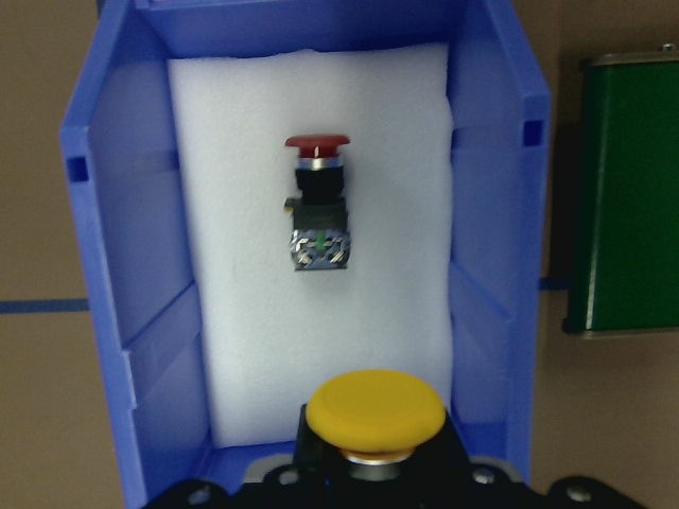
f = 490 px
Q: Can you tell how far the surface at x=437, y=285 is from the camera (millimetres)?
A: 330 millimetres.
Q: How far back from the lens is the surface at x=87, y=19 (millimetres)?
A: 315 millimetres.
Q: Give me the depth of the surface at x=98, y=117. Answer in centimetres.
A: 21.4 centimetres.
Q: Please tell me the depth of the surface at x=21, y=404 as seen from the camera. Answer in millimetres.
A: 373 millimetres.
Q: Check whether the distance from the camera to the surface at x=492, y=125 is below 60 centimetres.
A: Yes.
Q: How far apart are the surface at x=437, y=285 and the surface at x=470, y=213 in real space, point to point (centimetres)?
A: 6.7 centimetres.
